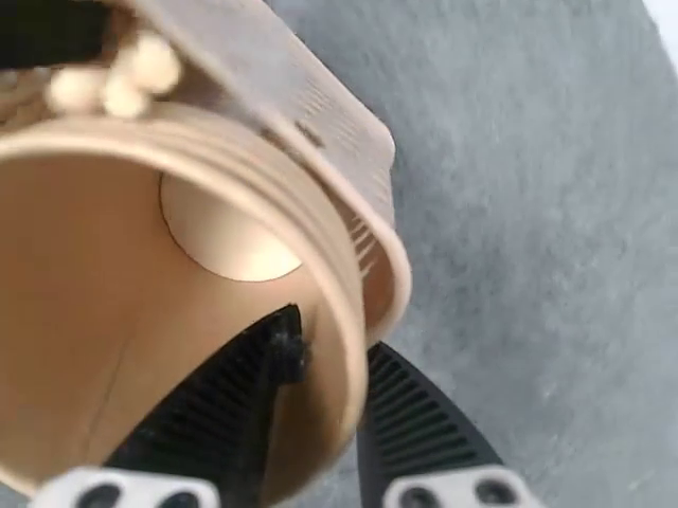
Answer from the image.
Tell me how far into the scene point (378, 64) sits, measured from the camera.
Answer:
about 27.9 cm
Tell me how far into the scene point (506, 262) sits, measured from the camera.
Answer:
about 30.8 cm
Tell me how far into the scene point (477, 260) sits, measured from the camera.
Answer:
about 30.3 cm
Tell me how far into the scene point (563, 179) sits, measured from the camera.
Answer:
about 31.2 cm
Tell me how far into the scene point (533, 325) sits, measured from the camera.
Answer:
about 31.5 cm
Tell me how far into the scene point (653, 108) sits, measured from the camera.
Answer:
about 32.2 cm
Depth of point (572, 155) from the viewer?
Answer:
about 31.3 cm
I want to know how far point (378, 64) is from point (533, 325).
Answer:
about 19.2 cm
